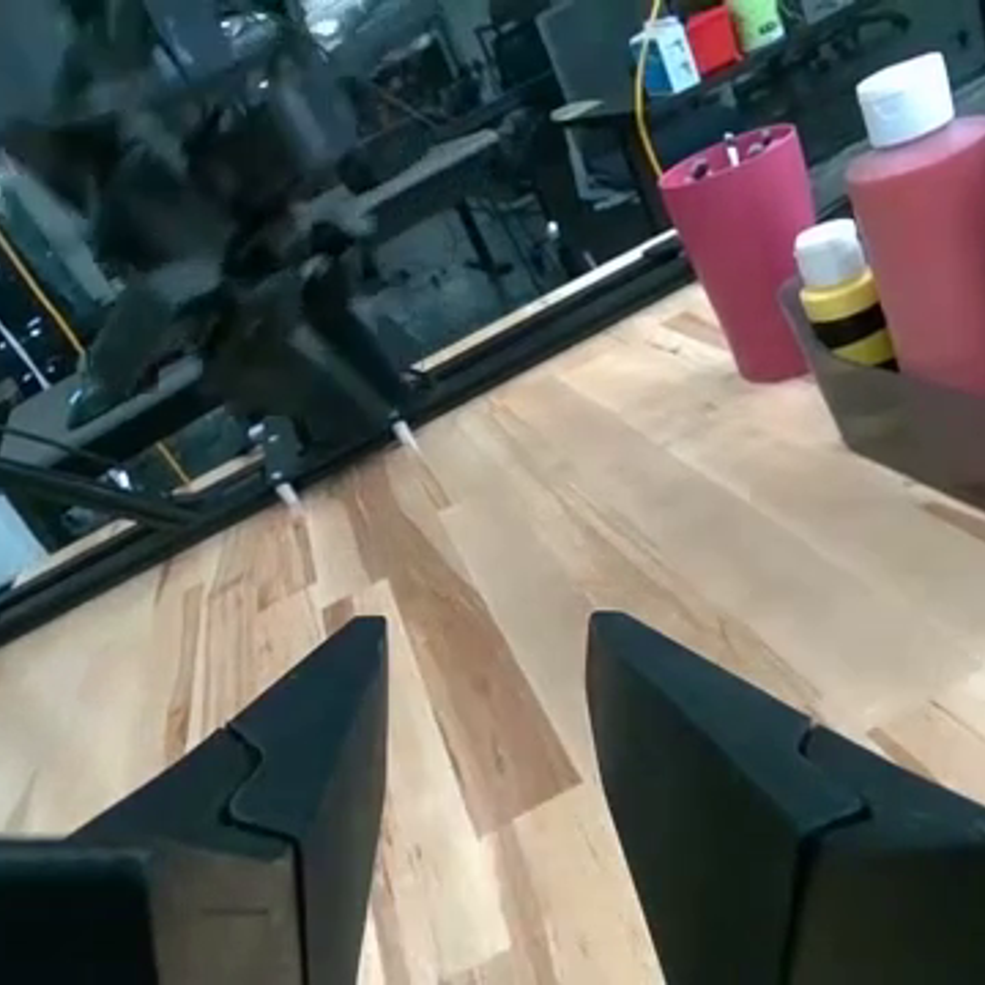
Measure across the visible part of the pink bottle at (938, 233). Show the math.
True size ≈ 12.2 cm
Edges: (905, 65), (970, 392)
Size in the image = √((970 - 905)² + (392 - 65)²) = 333 px
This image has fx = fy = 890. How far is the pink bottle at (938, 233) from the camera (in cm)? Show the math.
Distance from the camera = focal length · true size / size in the image = 890 · 12.2 / 333 = 32.6 cm
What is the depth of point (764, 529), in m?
0.41
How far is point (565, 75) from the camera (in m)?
2.91
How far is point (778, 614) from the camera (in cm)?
35.8
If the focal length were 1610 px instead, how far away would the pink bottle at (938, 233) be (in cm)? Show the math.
Distance from the camera = focal length · true size / size in the image = 1610 · 12.2 / 333 = 59.0 cm
